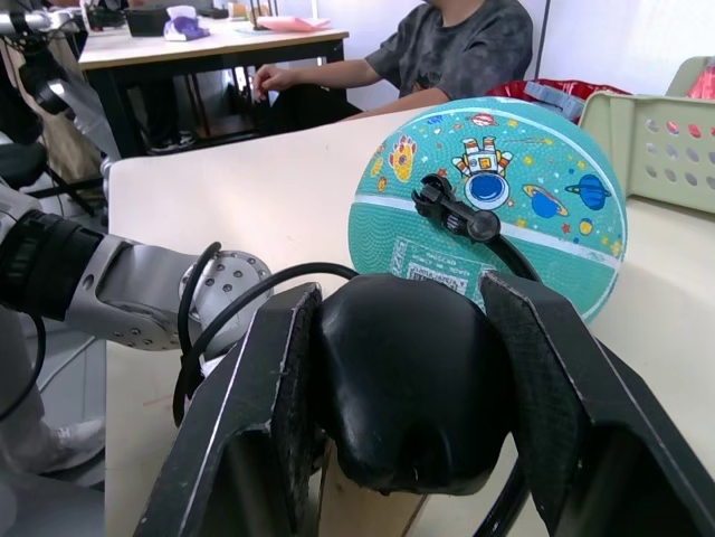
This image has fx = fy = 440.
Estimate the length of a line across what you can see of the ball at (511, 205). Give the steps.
Physical size ~ 14.9 cm
Edges: (368, 166), (627, 237)
Apparent size = sqrt((627 - 368)**2 + (237 - 166)**2) = 269 px
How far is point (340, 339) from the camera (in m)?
0.077
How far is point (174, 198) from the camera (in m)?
0.515
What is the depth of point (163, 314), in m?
0.254
